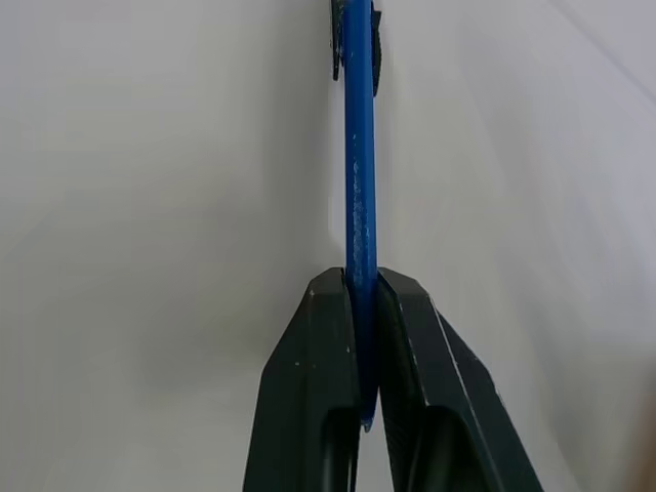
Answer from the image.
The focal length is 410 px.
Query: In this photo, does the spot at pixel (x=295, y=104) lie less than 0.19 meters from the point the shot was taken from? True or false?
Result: True
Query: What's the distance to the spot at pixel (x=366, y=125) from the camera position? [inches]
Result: Around 3.6 inches
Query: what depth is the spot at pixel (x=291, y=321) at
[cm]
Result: Around 7.1 centimeters
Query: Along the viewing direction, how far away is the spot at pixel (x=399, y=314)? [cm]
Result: Around 7.3 centimeters
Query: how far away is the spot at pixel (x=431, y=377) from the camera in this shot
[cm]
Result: Around 6.1 centimeters
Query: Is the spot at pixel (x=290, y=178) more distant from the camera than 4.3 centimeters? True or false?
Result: True
